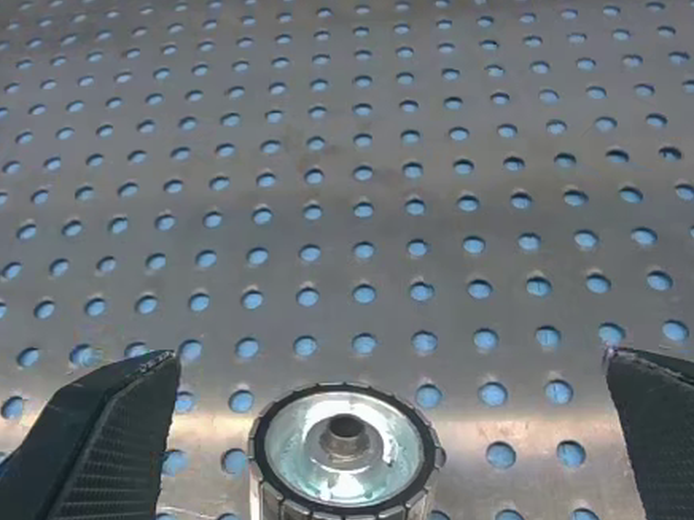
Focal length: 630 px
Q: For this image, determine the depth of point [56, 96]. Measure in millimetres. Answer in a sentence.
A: From the viewpoint of this photo, point [56, 96] is 252 mm away.
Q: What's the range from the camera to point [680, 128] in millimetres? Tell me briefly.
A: The image puts point [680, 128] at a depth of 217 mm.
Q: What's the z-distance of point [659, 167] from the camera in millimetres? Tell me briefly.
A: The camera is separated from point [659, 167] by 206 mm.
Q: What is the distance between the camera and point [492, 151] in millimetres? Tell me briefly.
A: The camera sees point [492, 151] at a depth of 215 mm.
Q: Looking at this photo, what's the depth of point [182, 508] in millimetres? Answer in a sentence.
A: The estimated depth of point [182, 508] from the camera is 145 mm.
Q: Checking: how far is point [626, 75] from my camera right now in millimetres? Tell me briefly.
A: The depth at point [626, 75] is 235 mm.
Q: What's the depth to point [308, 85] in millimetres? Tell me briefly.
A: The distance from the camera to point [308, 85] is 244 mm.
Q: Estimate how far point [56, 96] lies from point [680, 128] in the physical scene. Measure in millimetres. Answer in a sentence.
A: Point [56, 96] lies at a distance from point [680, 128] of about 232 mm.
